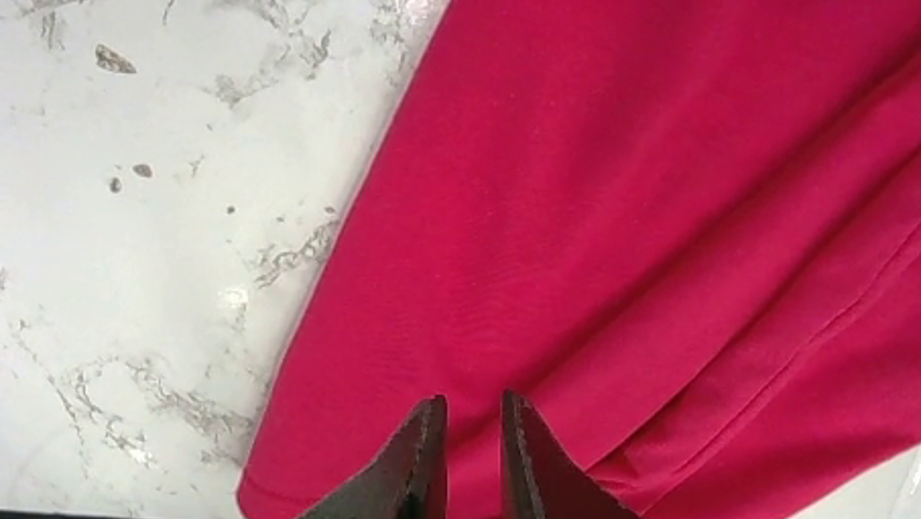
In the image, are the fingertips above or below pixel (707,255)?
Below.
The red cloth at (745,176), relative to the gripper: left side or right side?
Right.
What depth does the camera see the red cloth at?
0.20m.
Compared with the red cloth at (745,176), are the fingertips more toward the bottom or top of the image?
Bottom.
